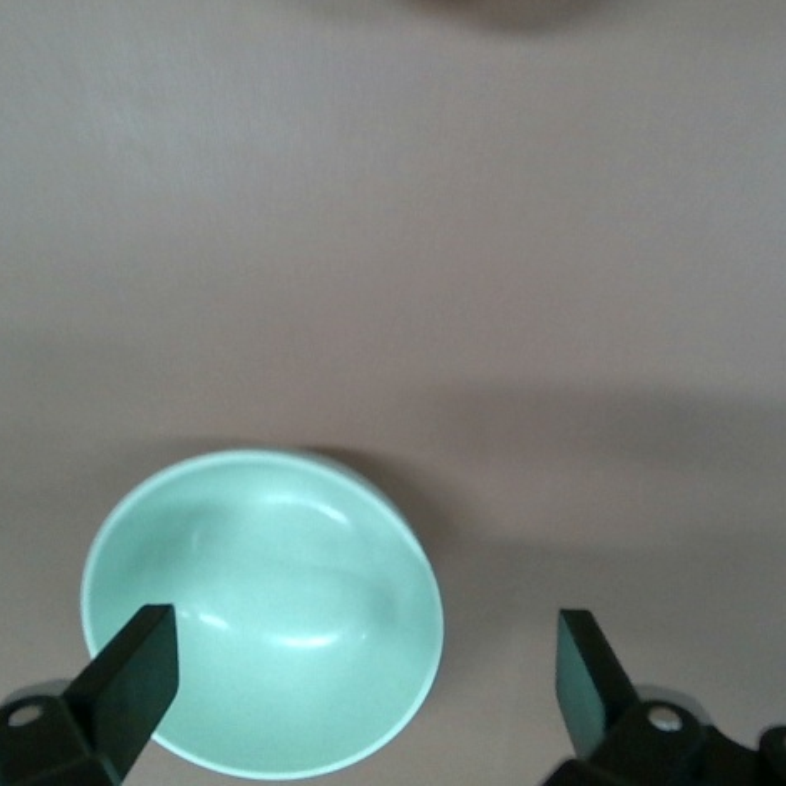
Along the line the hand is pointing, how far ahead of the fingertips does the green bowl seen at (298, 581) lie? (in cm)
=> around 12.1cm
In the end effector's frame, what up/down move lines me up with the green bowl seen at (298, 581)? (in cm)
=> down 4.1cm
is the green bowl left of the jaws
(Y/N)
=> Y
